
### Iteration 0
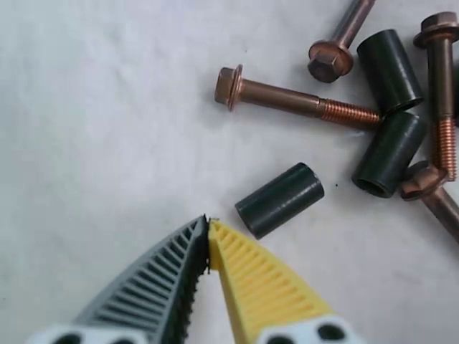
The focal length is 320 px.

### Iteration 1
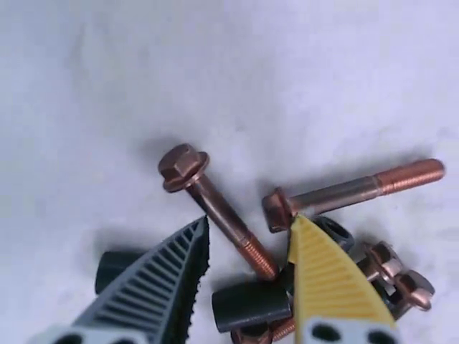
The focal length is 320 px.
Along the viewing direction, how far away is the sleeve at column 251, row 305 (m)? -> Roughly 0.143 m from the viewpoint.
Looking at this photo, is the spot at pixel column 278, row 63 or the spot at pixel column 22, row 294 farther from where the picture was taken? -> My answer is the spot at pixel column 22, row 294.
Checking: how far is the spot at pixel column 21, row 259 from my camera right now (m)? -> Its depth is about 0.143 m.
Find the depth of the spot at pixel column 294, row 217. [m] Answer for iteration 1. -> About 0.127 m from the camera.
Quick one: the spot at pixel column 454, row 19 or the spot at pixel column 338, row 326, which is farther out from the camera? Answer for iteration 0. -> The spot at pixel column 454, row 19 is more distant.
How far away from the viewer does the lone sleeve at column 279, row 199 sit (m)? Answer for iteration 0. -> About 0.135 m from the camera.
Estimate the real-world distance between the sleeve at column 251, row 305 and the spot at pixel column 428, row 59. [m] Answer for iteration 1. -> 0.121 m
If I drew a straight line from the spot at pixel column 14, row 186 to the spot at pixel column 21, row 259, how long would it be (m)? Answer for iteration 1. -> I'd say 0.036 m.
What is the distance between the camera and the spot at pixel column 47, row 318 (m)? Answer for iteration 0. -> Close to 0.141 m.
